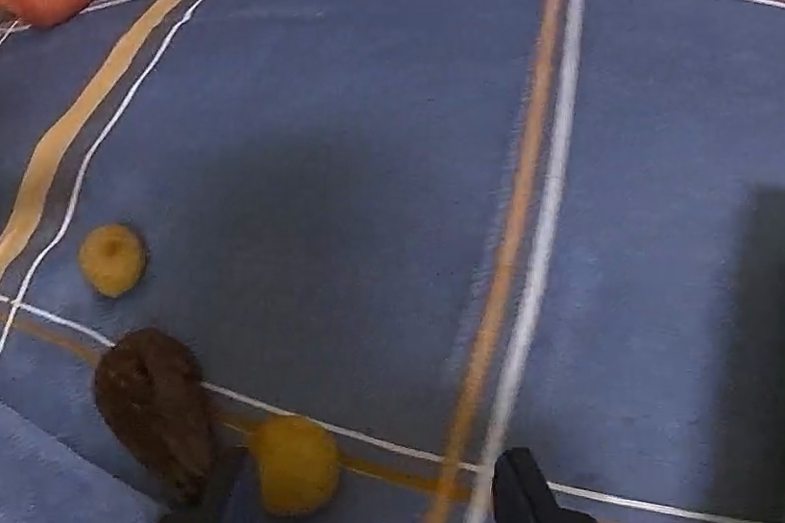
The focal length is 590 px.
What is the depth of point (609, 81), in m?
0.194
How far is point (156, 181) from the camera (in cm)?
23.1
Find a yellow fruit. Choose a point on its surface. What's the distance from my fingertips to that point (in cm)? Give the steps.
Where the fingertips would meet: pixel (375, 472), depth ≈ 12.9 cm
Yellow fruit: pixel (295, 463), depth ≈ 14.6 cm
Forward = object depth − fingertip depth = 14.6 − 12.9 = 1.7 cm
Right of the fingertips ≈ -2.0 cm
Down from the fingertips ≈ 0.3 cm
Straight-line distance = √(forward² + right² + down²) = √(1.7² + (-2.0)² + 0.3²) = 2.6 cm
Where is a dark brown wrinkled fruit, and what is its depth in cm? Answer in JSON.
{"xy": [159, 410], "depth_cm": 15.7}
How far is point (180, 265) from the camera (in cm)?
20.7
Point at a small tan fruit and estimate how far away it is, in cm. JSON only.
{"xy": [112, 259], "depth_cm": 19.9}
